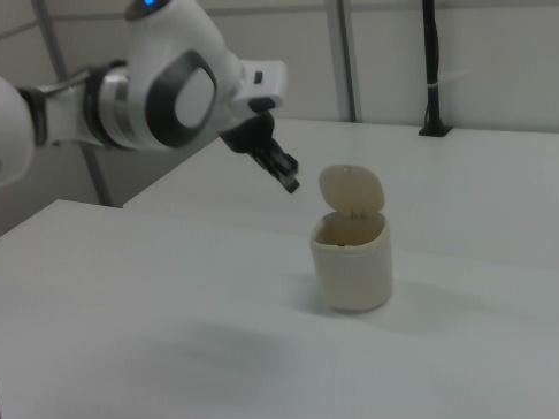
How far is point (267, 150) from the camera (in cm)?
94.7
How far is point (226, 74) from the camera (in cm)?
84.6
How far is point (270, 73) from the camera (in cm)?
87.4
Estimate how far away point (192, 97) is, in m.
0.783
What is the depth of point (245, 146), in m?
0.932
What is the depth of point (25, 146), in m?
0.620
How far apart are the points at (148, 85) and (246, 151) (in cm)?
20.4
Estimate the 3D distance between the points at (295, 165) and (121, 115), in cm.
25.9
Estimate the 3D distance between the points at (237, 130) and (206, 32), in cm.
13.9
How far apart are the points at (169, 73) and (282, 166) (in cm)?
23.5
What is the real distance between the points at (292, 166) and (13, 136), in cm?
41.8
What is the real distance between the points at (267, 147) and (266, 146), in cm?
0.3
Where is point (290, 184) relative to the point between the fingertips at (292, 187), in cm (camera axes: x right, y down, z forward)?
-0.2, 0.0, -2.6
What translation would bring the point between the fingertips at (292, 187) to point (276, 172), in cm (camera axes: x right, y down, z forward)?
-2.0, -1.4, -5.7
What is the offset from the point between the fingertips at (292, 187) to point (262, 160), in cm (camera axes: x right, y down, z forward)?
-3.7, -2.6, -8.7
